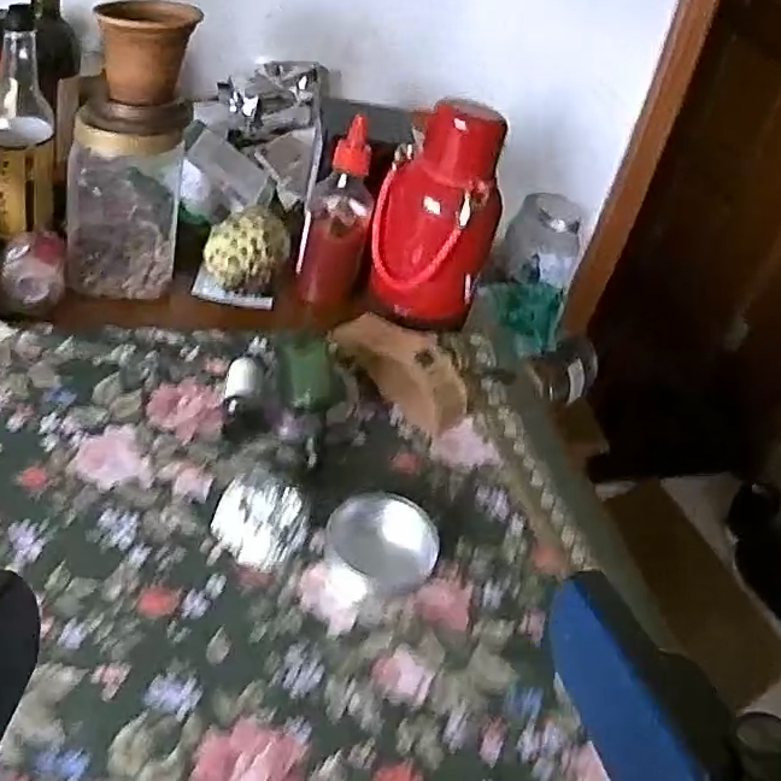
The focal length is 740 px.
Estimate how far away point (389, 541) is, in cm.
46.8
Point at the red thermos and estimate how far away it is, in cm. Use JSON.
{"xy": [432, 229], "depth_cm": 59.2}
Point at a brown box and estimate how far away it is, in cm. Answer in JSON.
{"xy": [420, 368], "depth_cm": 55.7}
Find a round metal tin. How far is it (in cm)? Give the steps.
Pixel: (380, 545)
Opposite edges: (340, 503), (431, 573)
Size in pixels = sqrt((431 - 340)^2 + (573 - 503)^2) = 115 px
True size: about 7.4 cm
Distance = focal length * true size / size in pixels = 740 * 7.4 / 115 = 47.6 cm
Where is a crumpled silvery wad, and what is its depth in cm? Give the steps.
Pixel: (257, 518)
Opposite edges: (224, 488), (295, 549)
Size in pixels = sqrt((295 - 224)^2 + (549 - 488)^2) = 94 px
True size: about 5.6 cm
Distance = focal length * true size / size in pixels = 740 * 5.6 / 94 = 44.1 cm
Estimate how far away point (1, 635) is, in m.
0.10
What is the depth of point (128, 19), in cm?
53.2
